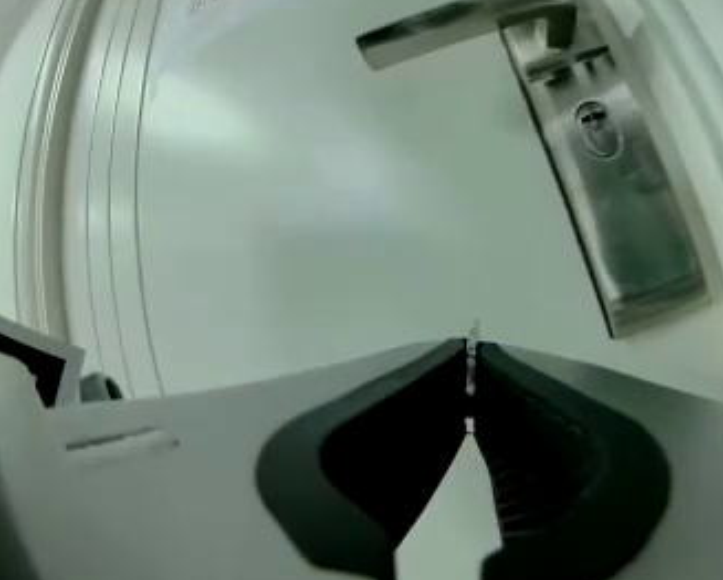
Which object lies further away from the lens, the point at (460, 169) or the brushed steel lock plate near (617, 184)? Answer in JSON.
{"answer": "point at (460, 169)"}

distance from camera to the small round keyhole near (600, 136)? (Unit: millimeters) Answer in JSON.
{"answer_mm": 147}

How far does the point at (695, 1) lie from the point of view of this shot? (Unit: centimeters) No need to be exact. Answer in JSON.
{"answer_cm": 8}

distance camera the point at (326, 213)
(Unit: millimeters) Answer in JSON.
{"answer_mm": 261}

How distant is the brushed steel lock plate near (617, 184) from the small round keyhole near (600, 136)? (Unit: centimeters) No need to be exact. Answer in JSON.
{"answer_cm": 3}

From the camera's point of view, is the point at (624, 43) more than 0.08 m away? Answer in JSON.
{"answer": true}

